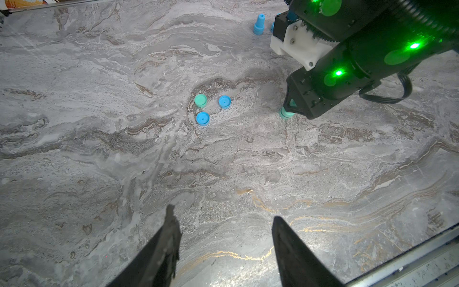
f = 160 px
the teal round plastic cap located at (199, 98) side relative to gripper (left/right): left
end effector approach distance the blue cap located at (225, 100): 0.273 m
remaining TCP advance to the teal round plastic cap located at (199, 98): 0.274 m
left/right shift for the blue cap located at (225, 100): left 0.001 m
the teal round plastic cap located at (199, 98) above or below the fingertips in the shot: above
